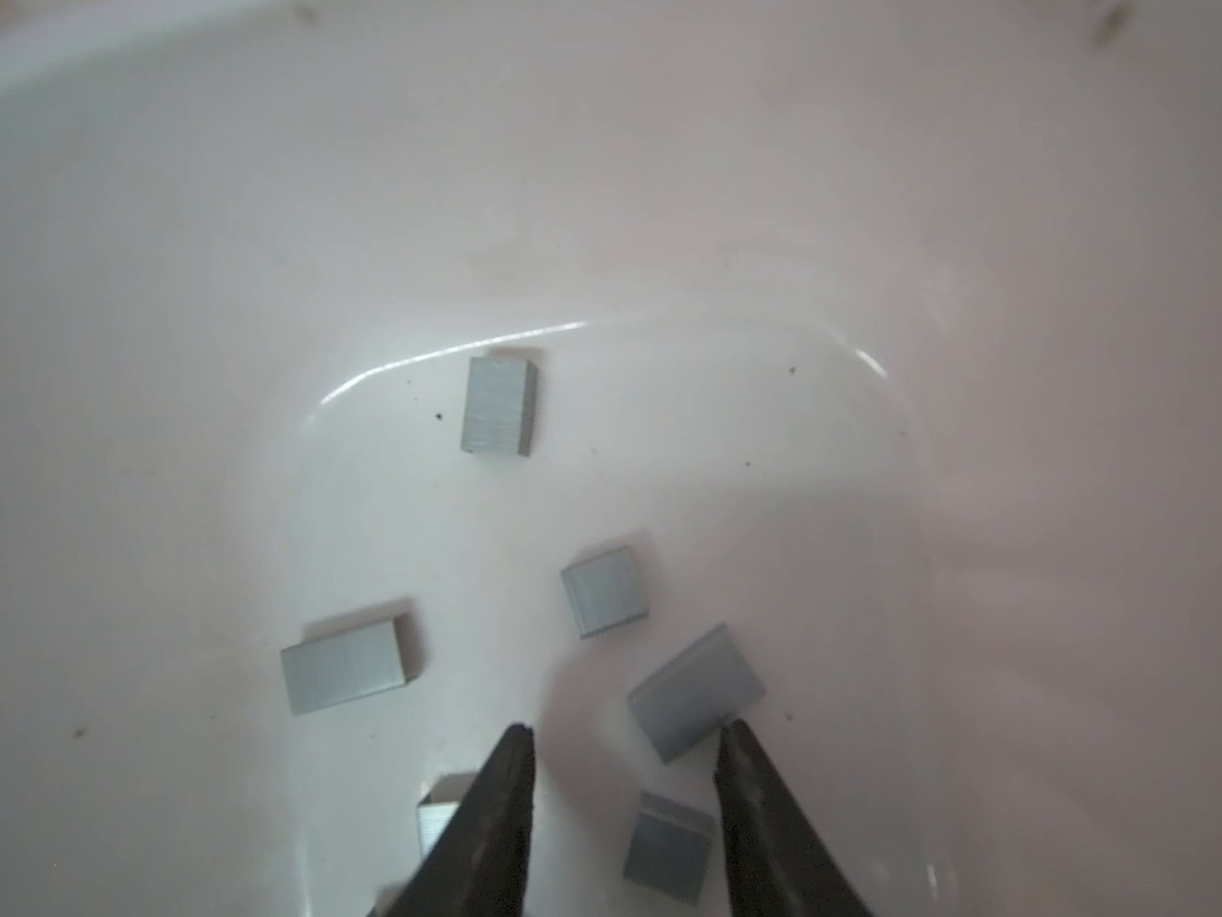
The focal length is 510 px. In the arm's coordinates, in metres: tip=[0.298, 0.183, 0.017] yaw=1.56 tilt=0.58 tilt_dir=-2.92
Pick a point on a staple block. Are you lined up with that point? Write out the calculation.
Staple block: pixel (706, 685)
Spot straight below the gripper: (621, 741)
Error right in the image ≈ 0.017 m
Error up in the image ≈ 0.010 m
Image right, in the arm's axes = (cos(yaw), sin(yaw)) = (cos(1.56), sin(1.56)) = (0.011, 1.000)
Image up, in the arm's axes = (-sin(yaw), cos(yaw)) = (-1.000, 0.011)
Move = error right × image right + error up × image up = 0.017 × (0.011, 1.000) + 0.010 × (-1.000, 0.011) = (-0.010, 0.017) m
Goal = tip + move = (0.298, 0.183) + (-0.010, 0.017) = (0.288, 0.200) m
Distance to move = √((-0.010)² + 0.017²) = 0.01972 m
Lined up (within 0.02 m)? 0.01972 < 0.02, so yes
